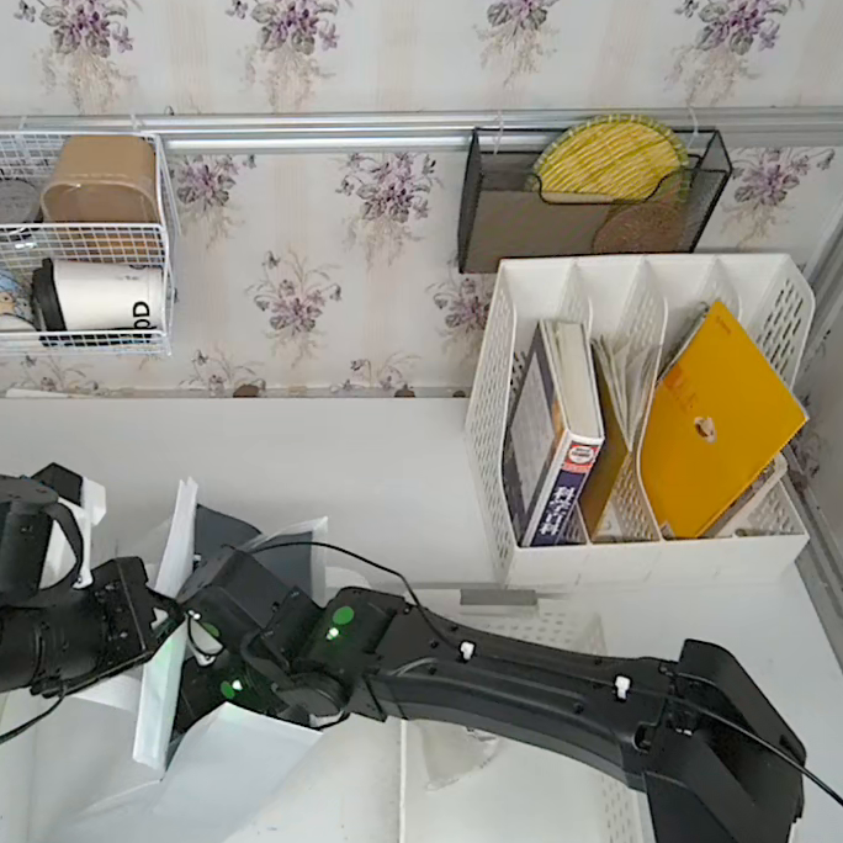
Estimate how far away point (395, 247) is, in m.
1.11
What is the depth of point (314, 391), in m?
1.27
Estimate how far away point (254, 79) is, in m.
0.96
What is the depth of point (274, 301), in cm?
116.6
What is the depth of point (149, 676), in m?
0.61
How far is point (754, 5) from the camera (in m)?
0.90
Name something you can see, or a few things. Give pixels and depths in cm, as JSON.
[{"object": "yellow folder", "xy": [725, 414], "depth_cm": 98.5}, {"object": "white black cylinder can", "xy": [64, 296], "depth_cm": 93.5}, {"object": "purple white book", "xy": [547, 457], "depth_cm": 89.9}, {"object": "beige papers in organizer", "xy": [626, 361], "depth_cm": 94.3}, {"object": "white plastic file organizer", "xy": [634, 419], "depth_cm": 88.6}, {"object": "white perforated plastic tray", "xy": [499, 823], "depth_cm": 85.7}]
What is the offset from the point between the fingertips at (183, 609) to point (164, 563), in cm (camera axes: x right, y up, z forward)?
-1.5, 3.3, 0.5
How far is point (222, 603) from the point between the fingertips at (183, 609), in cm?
4.8
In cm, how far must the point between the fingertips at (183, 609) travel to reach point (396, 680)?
18.3
